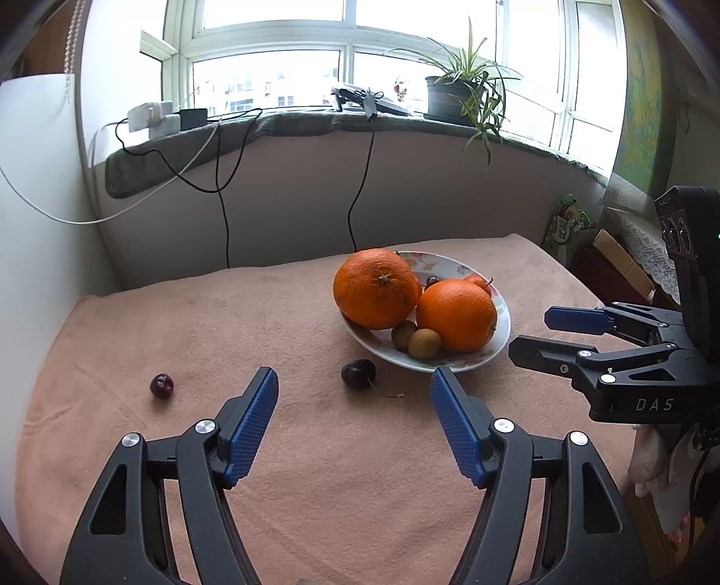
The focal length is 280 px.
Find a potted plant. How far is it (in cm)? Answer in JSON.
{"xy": [481, 104], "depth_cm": 37.8}
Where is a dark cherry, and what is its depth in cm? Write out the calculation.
Position in the image: (358, 374)
Edges: (344, 382), (375, 367)
Apparent span = √((375 − 344)² + (382 − 367)²) = 34 px
Physical span ≈ 2.8 cm
Depth = focal length × physical span ÷ apparent span = 280 × 2.8 ÷ 34 = 23.1 cm
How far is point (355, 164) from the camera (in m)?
0.45
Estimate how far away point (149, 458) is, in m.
0.06
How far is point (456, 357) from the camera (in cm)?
22.8
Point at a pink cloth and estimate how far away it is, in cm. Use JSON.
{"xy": [353, 492], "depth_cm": 15.3}
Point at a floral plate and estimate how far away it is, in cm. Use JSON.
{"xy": [426, 265], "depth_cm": 33.0}
